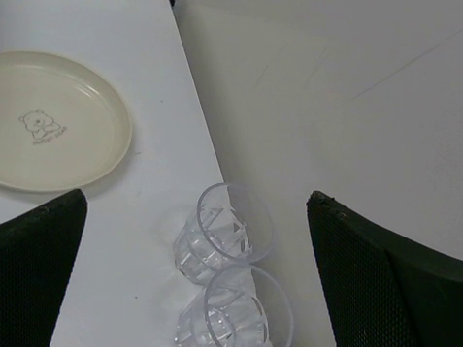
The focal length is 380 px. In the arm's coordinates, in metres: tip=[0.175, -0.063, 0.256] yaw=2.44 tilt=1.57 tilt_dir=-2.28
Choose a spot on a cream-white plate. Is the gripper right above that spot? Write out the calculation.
Cream-white plate: pixel (32, 120)
Where the gripper would land: (87, 341)
Offset right in the image ≈ -0.107 m
Offset up in the image ≈ 0.220 m
Image right, in the arm's axes = (cos(yaw), sin(yaw)) = (cos(2.44), sin(2.44)) = (-0.764, 0.645)
Image up, in the arm's axes = (-sin(yaw), cos(yaw)) = (-0.645, -0.764)
Move = offset right × image right + offset up × image up = -0.107 × (-0.764, 0.645) + 0.220 × (-0.645, -0.764) = (-0.060, -0.237) m
Goal = tip + move = (0.175, -0.063) + (-0.060, -0.237) = (0.115, -0.300) m
Distance to move = √((-0.060)² + (-0.237)²) = 0.244 m
Lined up (within 0.02 m)? 0.244 ≥ 0.02, so no
